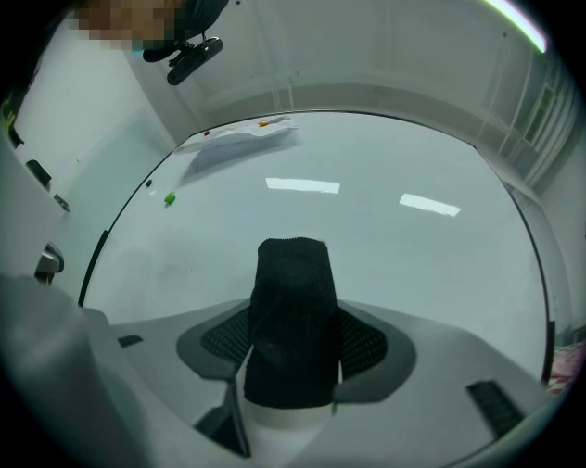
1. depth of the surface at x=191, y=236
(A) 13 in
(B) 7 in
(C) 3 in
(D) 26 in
(B)
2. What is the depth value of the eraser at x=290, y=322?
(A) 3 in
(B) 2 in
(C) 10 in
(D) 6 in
(A)
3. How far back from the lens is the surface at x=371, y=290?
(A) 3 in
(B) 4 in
(B)
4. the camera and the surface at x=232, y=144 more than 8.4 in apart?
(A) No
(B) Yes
(B)
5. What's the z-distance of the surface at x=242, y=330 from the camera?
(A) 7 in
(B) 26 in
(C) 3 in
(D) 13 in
(C)
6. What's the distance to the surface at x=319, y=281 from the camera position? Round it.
4 in
